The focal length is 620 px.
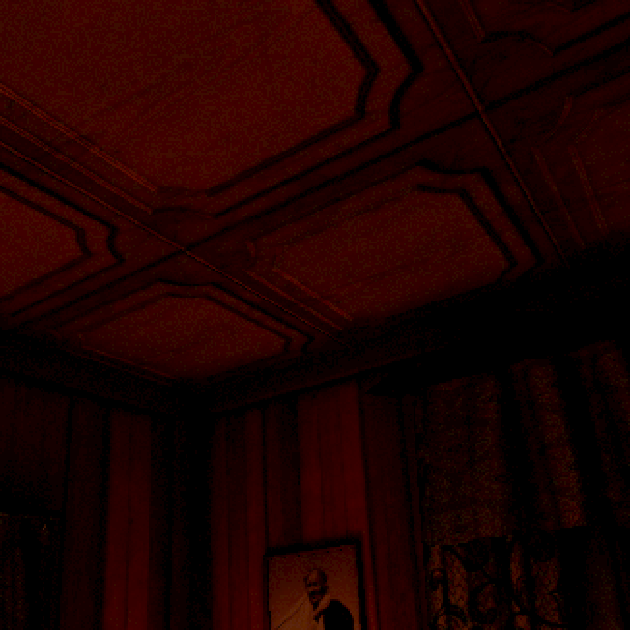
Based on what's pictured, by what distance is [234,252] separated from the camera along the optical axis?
175 centimetres

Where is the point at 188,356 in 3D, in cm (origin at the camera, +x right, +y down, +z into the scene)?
(-46, 17, 236)

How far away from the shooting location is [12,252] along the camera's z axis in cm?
173

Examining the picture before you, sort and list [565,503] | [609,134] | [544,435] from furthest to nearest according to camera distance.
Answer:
[544,435], [565,503], [609,134]

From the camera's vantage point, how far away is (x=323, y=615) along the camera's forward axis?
2006mm

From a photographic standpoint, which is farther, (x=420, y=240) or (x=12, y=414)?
(x=12, y=414)

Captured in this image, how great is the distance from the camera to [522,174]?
1492 millimetres

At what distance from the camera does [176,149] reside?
4.61ft

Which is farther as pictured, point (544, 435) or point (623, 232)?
point (623, 232)

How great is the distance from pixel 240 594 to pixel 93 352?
3.41 feet

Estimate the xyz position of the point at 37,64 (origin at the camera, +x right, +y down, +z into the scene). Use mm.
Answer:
(-470, -415, 1217)

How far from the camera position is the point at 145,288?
1912 millimetres

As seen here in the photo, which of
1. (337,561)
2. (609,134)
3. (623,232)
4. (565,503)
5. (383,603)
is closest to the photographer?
(609,134)

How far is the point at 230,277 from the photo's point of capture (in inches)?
73.5

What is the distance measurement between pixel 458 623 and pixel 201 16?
1508 mm

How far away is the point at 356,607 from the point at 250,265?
1.16 meters

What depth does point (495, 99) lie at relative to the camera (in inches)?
50.8

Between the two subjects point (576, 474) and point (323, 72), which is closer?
point (323, 72)

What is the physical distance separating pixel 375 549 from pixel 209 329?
3.08ft

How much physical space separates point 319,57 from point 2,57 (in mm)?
537

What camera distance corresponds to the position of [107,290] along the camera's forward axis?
192cm

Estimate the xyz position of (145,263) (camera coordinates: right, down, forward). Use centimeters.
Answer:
(-45, -12, 179)

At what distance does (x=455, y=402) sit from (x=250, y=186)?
830 millimetres
